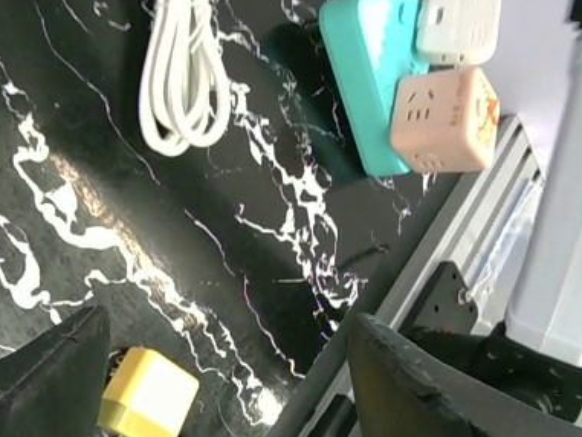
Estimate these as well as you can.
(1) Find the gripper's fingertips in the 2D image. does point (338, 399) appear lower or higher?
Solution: lower
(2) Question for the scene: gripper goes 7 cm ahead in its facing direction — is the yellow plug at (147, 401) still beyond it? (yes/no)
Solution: no
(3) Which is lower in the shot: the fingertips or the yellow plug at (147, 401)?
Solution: the yellow plug at (147, 401)
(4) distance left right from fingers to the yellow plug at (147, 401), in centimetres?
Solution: 4.4 cm left
